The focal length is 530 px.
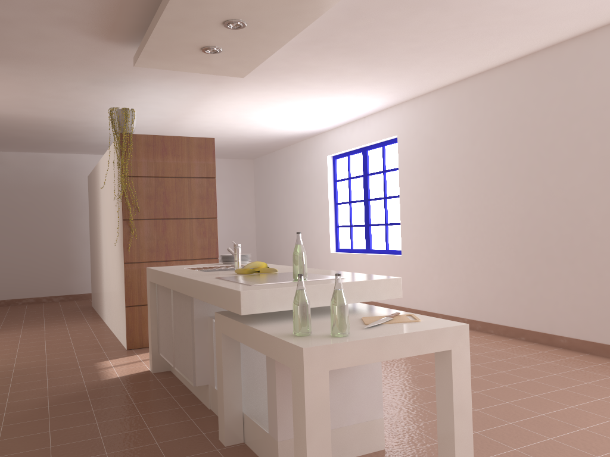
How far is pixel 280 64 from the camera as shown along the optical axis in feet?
15.1

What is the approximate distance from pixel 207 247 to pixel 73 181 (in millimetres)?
4941

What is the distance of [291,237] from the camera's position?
902 centimetres

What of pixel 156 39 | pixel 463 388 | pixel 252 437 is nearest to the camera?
pixel 463 388

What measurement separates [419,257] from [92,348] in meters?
3.54

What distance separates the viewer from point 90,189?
782 cm

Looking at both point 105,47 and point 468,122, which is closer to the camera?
point 105,47

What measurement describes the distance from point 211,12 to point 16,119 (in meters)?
4.33

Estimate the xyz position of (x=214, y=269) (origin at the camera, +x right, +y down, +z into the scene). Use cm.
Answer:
(-64, 29, 374)

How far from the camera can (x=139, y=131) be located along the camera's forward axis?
288 inches

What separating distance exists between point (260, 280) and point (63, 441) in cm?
132

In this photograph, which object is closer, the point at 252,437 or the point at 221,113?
the point at 252,437

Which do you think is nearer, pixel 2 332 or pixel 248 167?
pixel 2 332

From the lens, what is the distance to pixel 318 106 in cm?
618

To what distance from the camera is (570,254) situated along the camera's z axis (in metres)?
4.27

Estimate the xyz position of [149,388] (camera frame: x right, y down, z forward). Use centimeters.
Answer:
(-106, 109, 361)

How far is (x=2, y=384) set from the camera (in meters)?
3.84

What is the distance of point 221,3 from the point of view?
302cm

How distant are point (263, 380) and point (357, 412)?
0.46 metres

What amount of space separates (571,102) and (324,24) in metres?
2.09

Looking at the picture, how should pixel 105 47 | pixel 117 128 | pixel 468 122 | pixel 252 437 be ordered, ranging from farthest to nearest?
1. pixel 468 122
2. pixel 117 128
3. pixel 105 47
4. pixel 252 437

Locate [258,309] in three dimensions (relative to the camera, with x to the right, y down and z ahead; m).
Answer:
(-0.20, 0.34, 2.21)

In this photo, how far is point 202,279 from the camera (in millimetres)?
2826
